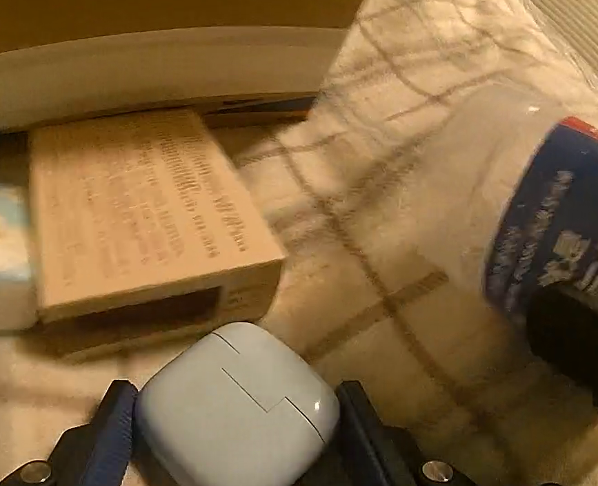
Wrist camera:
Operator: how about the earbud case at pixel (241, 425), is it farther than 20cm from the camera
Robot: no
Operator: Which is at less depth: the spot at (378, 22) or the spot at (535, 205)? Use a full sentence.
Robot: In the depth comparison of the spot at (378, 22) and the spot at (535, 205), the closer one is the spot at (535, 205).
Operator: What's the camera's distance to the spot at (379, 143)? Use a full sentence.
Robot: The range from the camera to the spot at (379, 143) is 18.9cm.
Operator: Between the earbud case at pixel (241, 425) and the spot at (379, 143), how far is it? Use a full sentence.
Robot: The distance of the spot at (379, 143) from the earbud case at pixel (241, 425) is about 14.0cm.
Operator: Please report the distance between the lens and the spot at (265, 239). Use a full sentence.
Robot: In camera coordinates, the spot at (265, 239) has a depth of 13.1cm.
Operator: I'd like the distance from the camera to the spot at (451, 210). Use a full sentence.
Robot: The distance between the camera and the spot at (451, 210) comes out to 10.3cm.
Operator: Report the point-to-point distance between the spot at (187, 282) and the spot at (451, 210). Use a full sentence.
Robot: The real-world distance between the spot at (187, 282) and the spot at (451, 210) is approximately 7.3cm.
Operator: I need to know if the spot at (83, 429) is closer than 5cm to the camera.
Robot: no
